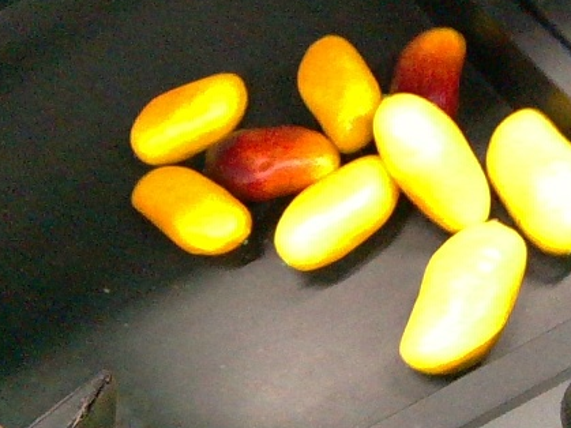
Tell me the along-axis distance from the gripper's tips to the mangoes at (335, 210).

29.2 centimetres.

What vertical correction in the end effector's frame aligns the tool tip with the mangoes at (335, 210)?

9.0 centimetres down.

